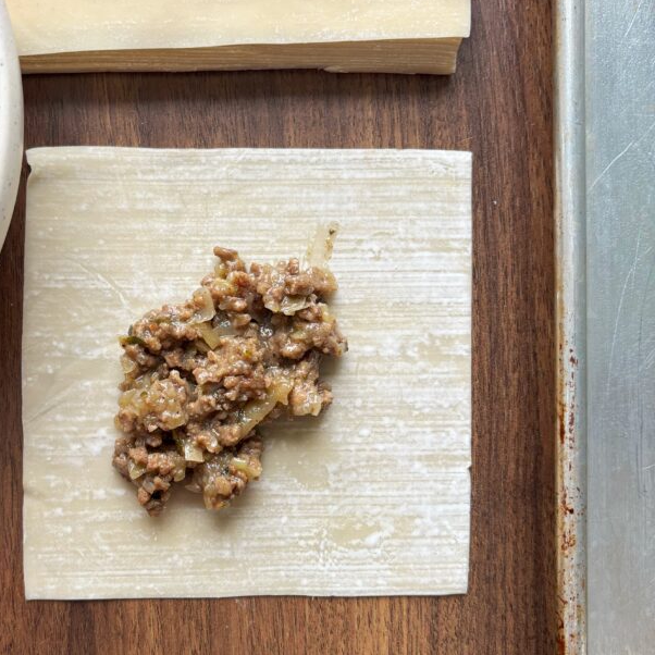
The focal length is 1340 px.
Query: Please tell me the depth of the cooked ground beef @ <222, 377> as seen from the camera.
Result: 0.263 metres
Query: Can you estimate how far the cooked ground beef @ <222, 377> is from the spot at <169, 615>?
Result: 0.052 metres
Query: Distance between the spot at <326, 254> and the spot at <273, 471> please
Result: 0.046 metres
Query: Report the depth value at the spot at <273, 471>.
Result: 0.273 metres
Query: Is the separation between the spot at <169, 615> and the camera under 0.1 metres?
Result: no
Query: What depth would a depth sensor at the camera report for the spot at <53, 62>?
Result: 0.271 metres
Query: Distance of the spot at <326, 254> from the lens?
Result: 0.273 metres
